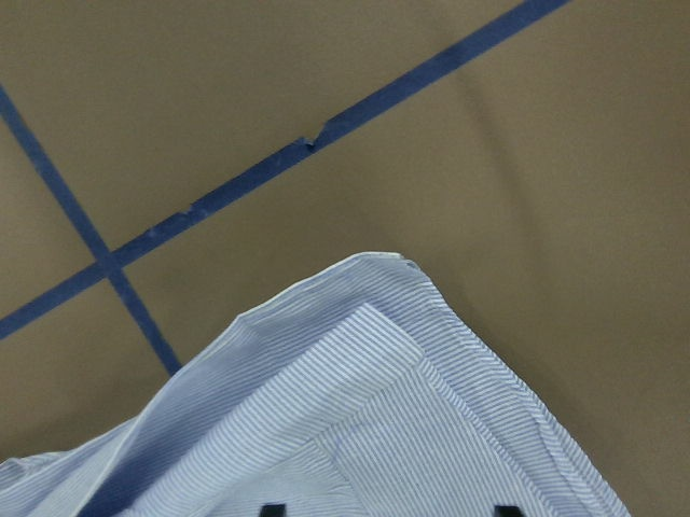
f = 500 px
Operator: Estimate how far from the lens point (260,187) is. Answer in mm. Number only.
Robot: 242
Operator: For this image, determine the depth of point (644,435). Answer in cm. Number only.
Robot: 23.8
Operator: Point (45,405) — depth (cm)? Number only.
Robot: 28.3
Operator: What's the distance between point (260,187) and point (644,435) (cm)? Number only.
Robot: 21.9
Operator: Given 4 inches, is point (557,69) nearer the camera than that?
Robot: No.
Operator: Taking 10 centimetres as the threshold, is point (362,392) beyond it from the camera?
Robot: Yes.
